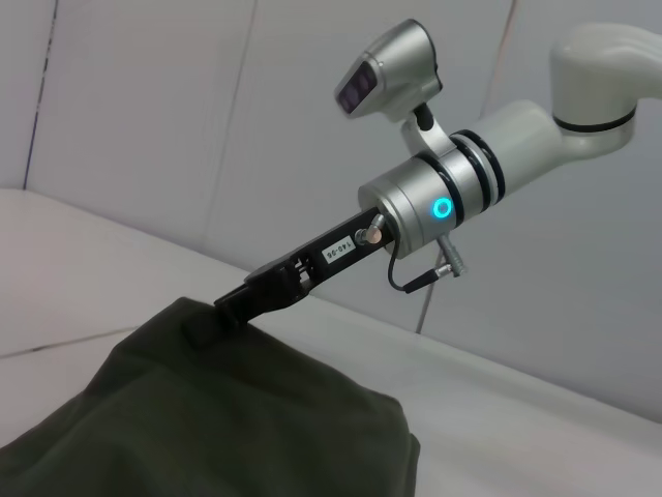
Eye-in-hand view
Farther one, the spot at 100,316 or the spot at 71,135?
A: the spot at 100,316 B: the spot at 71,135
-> B: the spot at 71,135
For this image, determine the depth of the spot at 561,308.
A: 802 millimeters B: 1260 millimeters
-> A: 802 millimeters
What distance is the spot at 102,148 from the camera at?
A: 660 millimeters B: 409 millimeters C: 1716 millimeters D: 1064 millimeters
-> D: 1064 millimeters
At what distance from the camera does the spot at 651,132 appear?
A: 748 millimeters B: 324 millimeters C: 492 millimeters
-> A: 748 millimeters
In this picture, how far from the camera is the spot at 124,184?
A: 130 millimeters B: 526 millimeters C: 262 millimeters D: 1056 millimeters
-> D: 1056 millimeters
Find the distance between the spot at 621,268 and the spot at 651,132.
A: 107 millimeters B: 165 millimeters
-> B: 165 millimeters
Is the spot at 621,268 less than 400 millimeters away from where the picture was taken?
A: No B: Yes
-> A: No
